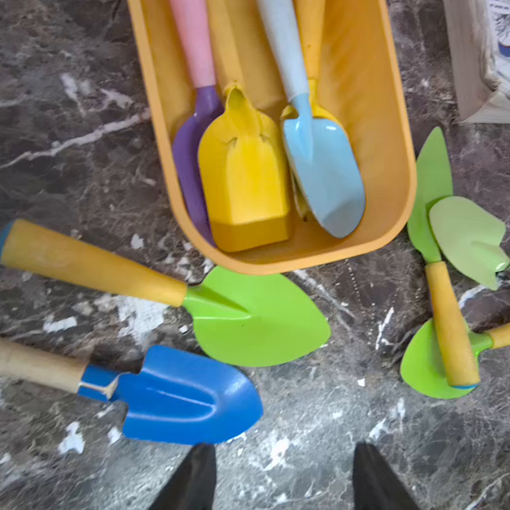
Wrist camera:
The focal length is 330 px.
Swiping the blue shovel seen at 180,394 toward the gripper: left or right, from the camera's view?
Right.
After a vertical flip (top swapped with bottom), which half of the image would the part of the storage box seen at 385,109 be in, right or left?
Right.
